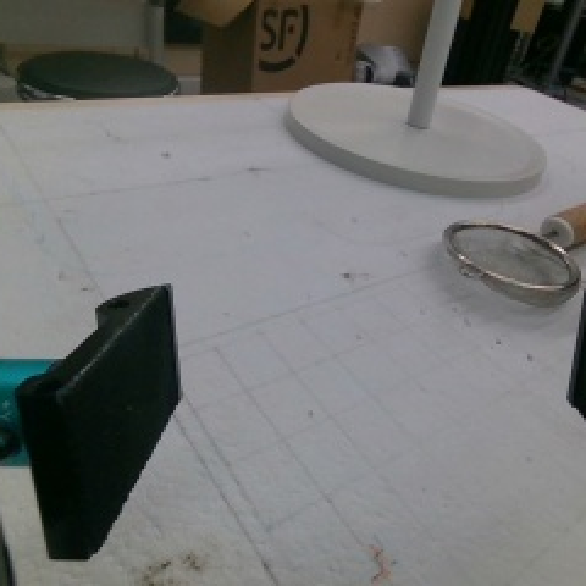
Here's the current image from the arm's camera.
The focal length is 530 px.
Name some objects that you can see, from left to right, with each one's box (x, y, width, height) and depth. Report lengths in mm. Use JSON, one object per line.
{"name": "black round stool", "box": [17, 51, 164, 49], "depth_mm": 1030}
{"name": "cardboard box", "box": [176, 0, 185, 93], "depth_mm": 1631}
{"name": "white round stand", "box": [286, 83, 261, 112], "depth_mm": 406}
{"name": "metal mesh strainer", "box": [444, 220, 137, 85], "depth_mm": 302}

